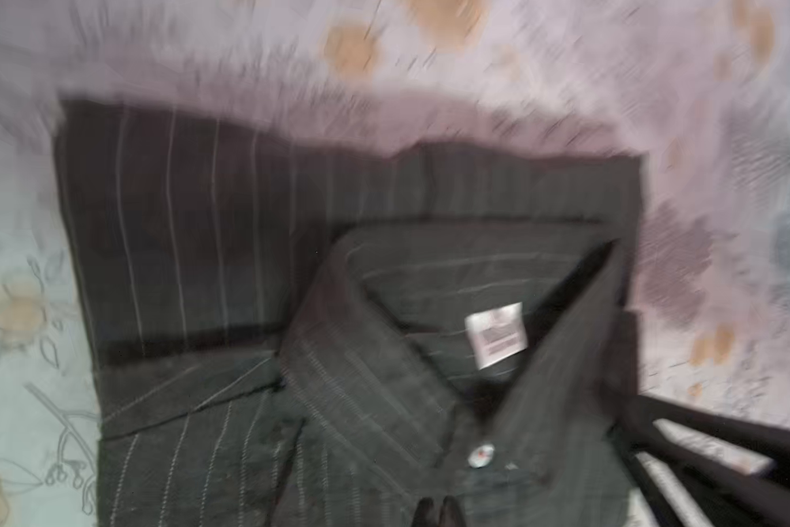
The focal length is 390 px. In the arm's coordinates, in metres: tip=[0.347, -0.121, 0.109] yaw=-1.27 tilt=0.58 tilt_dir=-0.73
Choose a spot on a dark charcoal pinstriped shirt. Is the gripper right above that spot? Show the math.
Dark charcoal pinstriped shirt: pixel (280, 441)
Spot straight below the gripper: (359, 415)
Error right in the picture ≈ -0.026 m
Error up in the picture ≈ -0.011 m
Picture right, in the arm's axes = (cos(yaw), sin(yaw)) = (cos(-1.27), sin(-1.27)) = (0.296, -0.955)
Picture up, in the arm's axes = (-sin(yaw), cos(yaw)) = (0.955, 0.296)
Move = error right * picture right + error up * picture up = -0.026 * (0.296, -0.955) + (-0.011) * (0.955, 0.296) = (-0.018, 0.022) m
Target = tip + move = (0.347, -0.121) + (-0.018, 0.022) = (0.329, -0.099) m
Length of the move = sqrt((-0.018)^2 + 0.022^2) = 0.028 m
Lined up (within 0.02 m)? 0.028 >= 0.02, so no
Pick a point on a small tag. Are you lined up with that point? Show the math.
Small tag: pixel (495, 328)
Spot straight below the gripper: (359, 415)
Error right in the picture ≈ 0.064 m
Error up in the picture ≈ 0.022 m
Picture right, in the arm's axes = (cos(yaw), sin(yaw)) = (cos(-1.27), sin(-1.27)) = (0.296, -0.955)
Picture up, in the arm's axes = (-sin(yaw), cos(yaw)) = (0.955, 0.296)
Move = error right * picture right + error up * picture up = 0.064 * (0.296, -0.955) + 0.022 * (0.955, 0.296) = (0.040, -0.055) m
Target = tip + move = (0.347, -0.121) + (0.040, -0.055) = (0.387, -0.176) m
Length of the move = sqrt(0.040^2 + (-0.055)^2) = 0.068 m
Lined up (within 0.02 m)? 0.068 >= 0.02, so no
